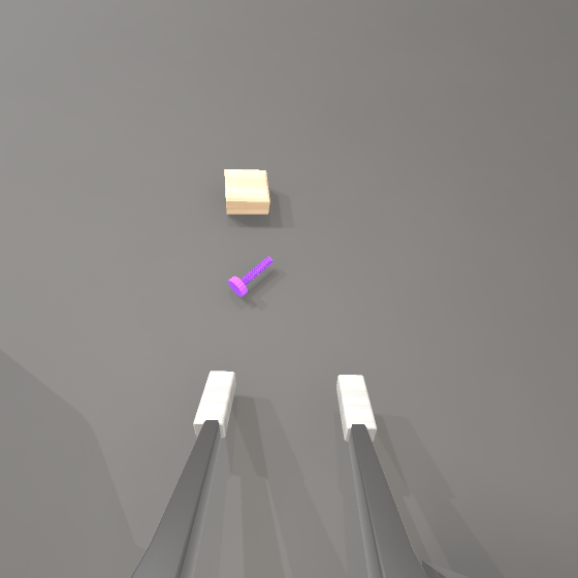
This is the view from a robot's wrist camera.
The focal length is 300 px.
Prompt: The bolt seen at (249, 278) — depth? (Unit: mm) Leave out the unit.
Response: 138

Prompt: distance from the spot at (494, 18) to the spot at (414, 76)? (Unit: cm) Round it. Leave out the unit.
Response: 18

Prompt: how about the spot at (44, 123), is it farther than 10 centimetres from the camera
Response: yes

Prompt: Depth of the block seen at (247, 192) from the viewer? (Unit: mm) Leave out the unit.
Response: 152

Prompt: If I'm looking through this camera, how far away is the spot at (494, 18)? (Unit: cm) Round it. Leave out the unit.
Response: 32

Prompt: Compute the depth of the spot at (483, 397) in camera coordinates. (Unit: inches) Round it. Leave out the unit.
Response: 5

